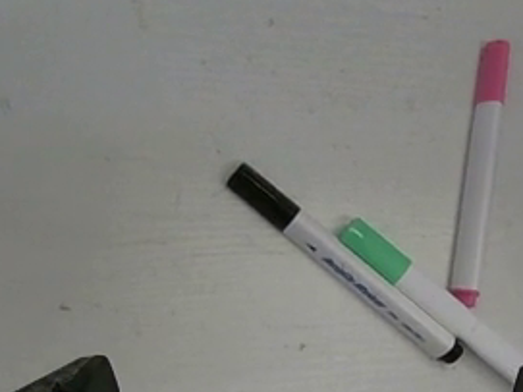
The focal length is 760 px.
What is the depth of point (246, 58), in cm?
31.8
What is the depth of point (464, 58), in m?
0.35
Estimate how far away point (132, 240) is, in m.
0.30
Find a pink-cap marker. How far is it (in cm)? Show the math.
Pixel: (496, 53)
Opposite edges: (462, 302), (495, 42)
Span in the image = √((495 − 462)² + (302 − 42)²) = 262 px
Real span ≈ 12.0 cm
Distance from the camera = focal length × real span / span in the image = 760 × 12.0 / 262 = 34.8 cm
